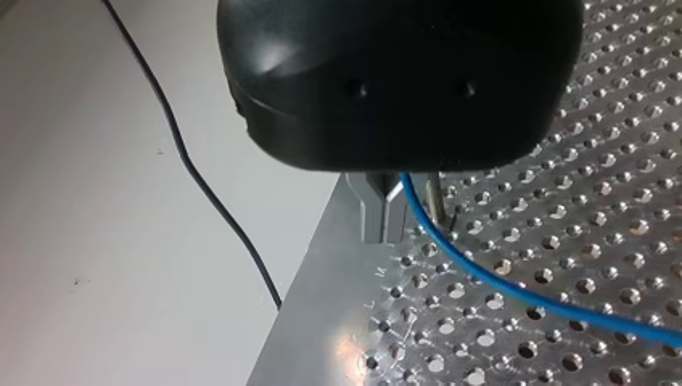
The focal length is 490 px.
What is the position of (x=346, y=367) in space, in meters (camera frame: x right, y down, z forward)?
(0.000, 0.083, 0.255)

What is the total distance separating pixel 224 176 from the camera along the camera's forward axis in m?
1.219

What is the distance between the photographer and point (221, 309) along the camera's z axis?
1.063 m

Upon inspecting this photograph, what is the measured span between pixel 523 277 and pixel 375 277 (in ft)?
0.259

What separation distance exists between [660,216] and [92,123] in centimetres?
157.4

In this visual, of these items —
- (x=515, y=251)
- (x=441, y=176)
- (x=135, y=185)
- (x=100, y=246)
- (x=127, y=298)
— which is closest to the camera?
(x=515, y=251)

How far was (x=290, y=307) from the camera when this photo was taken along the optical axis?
0.280m

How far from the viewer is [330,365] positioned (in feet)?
0.845

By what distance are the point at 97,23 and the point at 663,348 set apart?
6.611 feet

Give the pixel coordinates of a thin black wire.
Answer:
[193, 172]

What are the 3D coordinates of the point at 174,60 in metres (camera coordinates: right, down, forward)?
(-0.535, -0.460, 1.526)

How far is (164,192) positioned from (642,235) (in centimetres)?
119.1

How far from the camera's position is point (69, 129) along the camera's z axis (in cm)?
150.5

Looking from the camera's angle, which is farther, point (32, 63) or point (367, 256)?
point (32, 63)

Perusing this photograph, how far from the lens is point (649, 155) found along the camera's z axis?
0.902 ft

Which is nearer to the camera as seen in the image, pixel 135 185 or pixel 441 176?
pixel 441 176

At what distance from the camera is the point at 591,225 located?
0.859ft

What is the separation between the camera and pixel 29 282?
4.034ft
